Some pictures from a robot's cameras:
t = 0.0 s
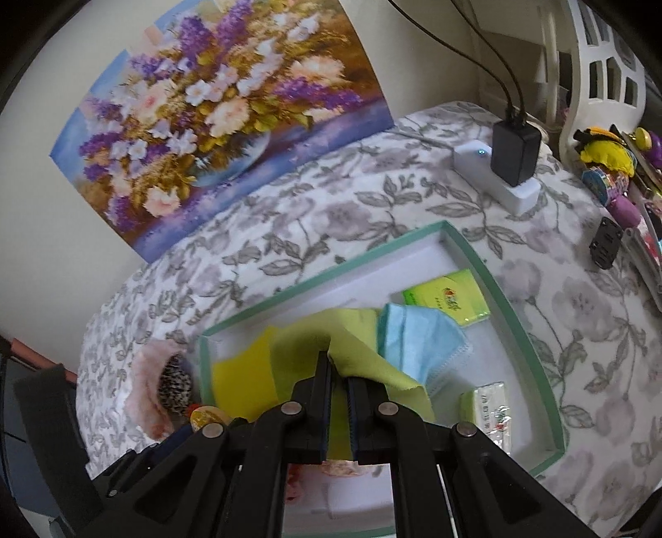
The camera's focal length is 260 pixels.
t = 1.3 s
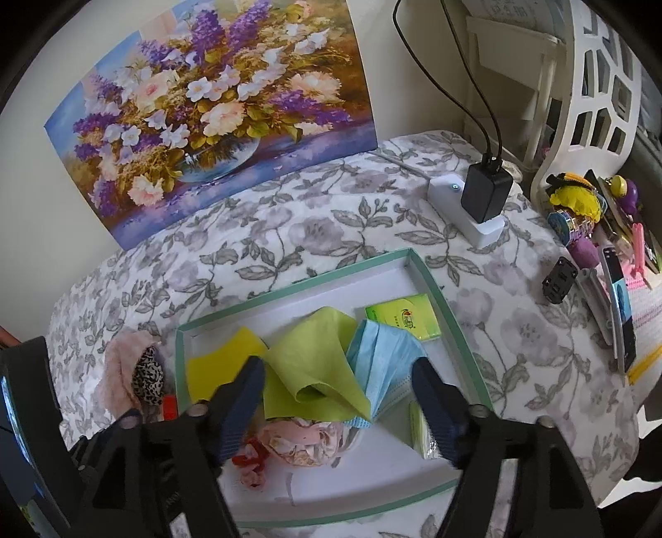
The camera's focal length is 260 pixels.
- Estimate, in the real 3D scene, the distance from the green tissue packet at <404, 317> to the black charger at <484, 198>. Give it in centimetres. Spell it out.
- Sixteen centimetres
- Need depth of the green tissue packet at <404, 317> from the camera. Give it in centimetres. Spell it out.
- Twenty-three centimetres
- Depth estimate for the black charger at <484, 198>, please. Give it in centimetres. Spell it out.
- Twenty-three centimetres
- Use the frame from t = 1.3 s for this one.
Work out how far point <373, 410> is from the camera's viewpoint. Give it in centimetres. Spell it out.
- Eighteen centimetres
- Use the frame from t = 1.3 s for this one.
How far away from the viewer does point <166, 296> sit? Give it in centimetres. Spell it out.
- Thirty-three centimetres
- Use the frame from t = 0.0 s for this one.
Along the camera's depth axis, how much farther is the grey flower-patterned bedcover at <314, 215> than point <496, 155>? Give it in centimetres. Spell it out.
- Twelve centimetres
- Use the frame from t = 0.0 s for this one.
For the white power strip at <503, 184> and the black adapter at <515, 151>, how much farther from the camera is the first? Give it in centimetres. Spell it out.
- Four centimetres
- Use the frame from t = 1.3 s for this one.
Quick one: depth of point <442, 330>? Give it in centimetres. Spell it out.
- Twenty-three centimetres
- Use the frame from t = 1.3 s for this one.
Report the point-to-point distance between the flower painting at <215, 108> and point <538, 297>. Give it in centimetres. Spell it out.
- Fifty-three centimetres
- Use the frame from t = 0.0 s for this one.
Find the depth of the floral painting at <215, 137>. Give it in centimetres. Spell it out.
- Thirty-three centimetres
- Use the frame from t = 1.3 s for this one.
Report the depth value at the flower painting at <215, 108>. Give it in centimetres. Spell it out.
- Twenty-nine centimetres
